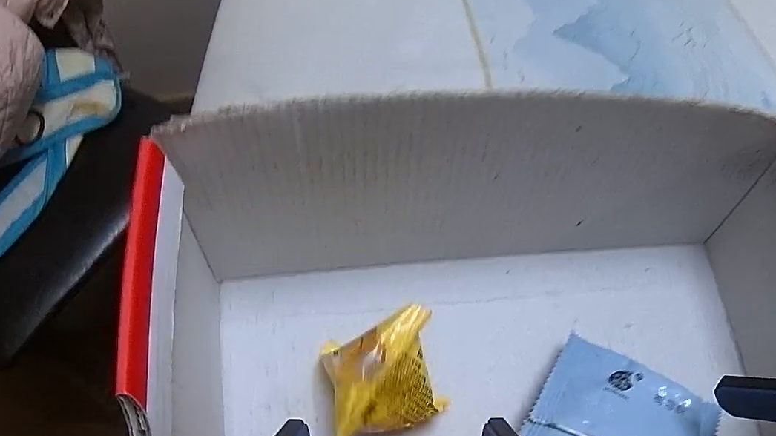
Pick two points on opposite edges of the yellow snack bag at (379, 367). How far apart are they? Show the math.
Physical size ≈ 4.2 cm
Edges: (372, 327), (392, 431)
Apparent size = √((392 - 372)² + (431 - 327)²) = 106 px
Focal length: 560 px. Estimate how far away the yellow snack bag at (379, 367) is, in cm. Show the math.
Distance = focal length · physical size / apparent size = 560 · 4.2 / 106 = 22.2 cm
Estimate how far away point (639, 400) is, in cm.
22.0
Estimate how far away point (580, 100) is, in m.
0.189
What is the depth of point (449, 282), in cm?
27.1
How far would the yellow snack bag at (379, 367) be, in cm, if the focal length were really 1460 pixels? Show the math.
Distance = focal length · physical size / apparent size = 1460 · 4.2 / 106 = 57.8 cm
